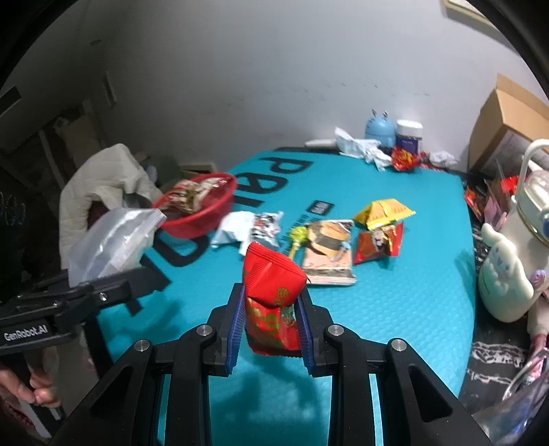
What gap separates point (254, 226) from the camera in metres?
0.28

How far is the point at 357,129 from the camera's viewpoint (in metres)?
0.51

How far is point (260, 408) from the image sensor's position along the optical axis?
137mm

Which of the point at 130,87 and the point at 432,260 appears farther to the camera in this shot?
the point at 130,87

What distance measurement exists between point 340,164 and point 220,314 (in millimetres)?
458

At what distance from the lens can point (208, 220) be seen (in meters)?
0.32

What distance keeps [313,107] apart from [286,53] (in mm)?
200

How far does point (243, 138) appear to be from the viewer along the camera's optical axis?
0.79 m

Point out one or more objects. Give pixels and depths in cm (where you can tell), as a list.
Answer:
- blue figurine [379, 129]: 41.6 cm
- white jacket [103, 182]: 62.8 cm
- jar [408, 135]: 38.1 cm
- yellow packet [382, 212]: 24.6 cm
- pale flat packet [329, 251]: 23.9 cm
- white packet [247, 226]

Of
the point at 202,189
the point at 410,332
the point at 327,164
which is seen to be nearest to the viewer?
the point at 410,332

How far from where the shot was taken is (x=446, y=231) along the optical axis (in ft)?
0.74

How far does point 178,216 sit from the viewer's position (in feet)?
1.26

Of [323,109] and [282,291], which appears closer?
[282,291]

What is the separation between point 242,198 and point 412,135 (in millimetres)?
429

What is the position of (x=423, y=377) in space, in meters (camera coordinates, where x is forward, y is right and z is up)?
(0.044, 0.051, -0.048)

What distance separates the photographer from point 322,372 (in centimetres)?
6.5

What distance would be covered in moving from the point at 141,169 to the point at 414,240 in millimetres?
1023

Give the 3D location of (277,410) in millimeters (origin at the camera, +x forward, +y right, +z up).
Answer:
(134, 6, -150)
